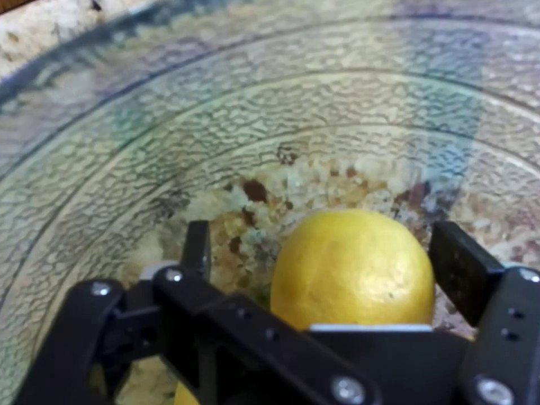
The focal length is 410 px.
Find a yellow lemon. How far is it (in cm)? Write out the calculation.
Pixel: (354, 269)
Edges: (273, 271), (431, 265)
Apparent span = sqrt((431 - 273)**2 + (271 - 265)**2) = 158 px
Actual span ~ 5.2 cm
Depth = focal length * actual span / apparent span = 410 * 5.2 / 158 = 13.5 cm
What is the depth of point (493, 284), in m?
0.124
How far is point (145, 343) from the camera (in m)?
0.115
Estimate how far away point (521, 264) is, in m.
0.191
